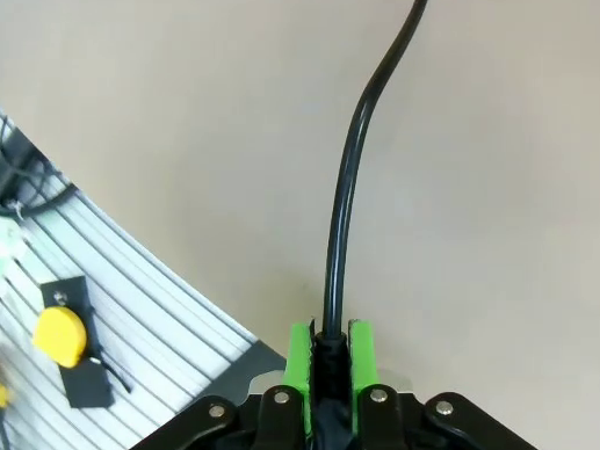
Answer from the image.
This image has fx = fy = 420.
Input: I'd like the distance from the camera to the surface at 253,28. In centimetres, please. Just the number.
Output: 26.8
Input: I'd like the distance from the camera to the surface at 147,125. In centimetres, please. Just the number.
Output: 27.1
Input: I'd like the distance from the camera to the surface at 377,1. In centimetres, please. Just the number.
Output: 26.3
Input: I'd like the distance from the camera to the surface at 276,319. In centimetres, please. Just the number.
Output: 26.5
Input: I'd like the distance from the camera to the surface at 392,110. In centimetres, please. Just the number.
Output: 26.2
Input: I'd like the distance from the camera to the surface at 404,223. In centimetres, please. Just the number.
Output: 26.1
